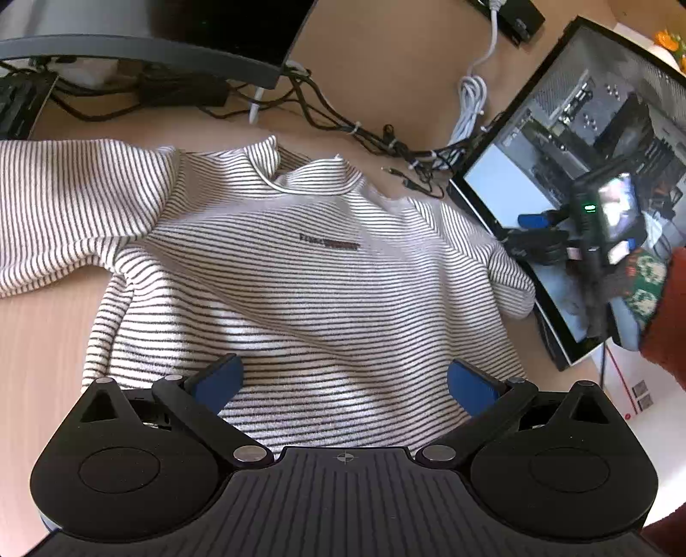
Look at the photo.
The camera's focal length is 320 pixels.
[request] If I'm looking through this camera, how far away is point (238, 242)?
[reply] Around 18.1cm.
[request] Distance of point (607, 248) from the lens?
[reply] Around 20.2cm.
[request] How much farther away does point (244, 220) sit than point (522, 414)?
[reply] Around 11.9cm.
